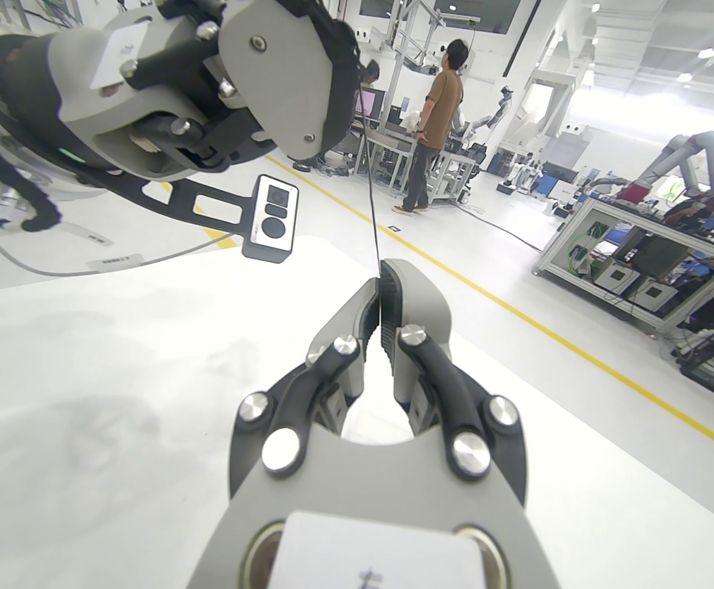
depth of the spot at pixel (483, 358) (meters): 0.474
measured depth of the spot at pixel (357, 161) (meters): 3.981
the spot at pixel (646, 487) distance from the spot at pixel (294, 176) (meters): 3.548
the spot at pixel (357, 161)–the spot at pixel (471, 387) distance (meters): 4.344
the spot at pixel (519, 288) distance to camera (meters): 2.455
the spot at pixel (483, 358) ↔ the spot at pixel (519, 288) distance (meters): 2.312
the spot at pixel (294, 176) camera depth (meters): 3.178
